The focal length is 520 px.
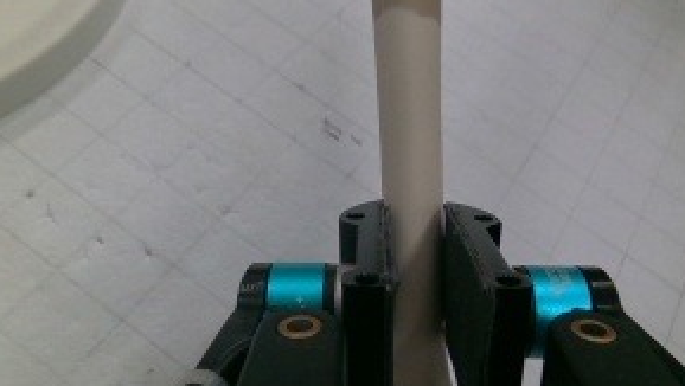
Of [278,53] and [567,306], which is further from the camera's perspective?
[278,53]

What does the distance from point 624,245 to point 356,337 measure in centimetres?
14.9

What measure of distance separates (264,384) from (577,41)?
228 millimetres

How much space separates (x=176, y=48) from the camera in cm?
19.1

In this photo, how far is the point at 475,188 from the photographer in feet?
0.60

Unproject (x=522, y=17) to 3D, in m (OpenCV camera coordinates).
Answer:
(0.082, -0.079, 0.233)

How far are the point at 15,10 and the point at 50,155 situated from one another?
0.05 m

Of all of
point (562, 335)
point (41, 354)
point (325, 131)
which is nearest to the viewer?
point (562, 335)

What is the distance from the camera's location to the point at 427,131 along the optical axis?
0.10 metres

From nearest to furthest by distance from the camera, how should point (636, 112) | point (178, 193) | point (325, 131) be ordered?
point (178, 193) → point (325, 131) → point (636, 112)

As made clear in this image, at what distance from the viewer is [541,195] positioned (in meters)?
0.19

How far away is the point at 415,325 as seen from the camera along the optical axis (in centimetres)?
9.6

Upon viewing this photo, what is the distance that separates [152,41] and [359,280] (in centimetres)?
15.1

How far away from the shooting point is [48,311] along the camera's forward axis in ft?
0.46

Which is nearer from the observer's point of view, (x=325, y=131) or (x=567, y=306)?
(x=567, y=306)

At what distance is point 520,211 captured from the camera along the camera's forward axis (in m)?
0.18

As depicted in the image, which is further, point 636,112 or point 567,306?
point 636,112

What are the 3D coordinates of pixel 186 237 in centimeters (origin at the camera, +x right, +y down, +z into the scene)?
(-4.7, 1.4, 15.7)

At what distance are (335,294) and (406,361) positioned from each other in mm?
25

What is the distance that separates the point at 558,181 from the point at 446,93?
2.15 inches

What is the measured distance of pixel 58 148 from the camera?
6.49 inches

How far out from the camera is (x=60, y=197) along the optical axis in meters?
0.16

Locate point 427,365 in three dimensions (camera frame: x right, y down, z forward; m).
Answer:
(0.016, 0.033, 0.095)
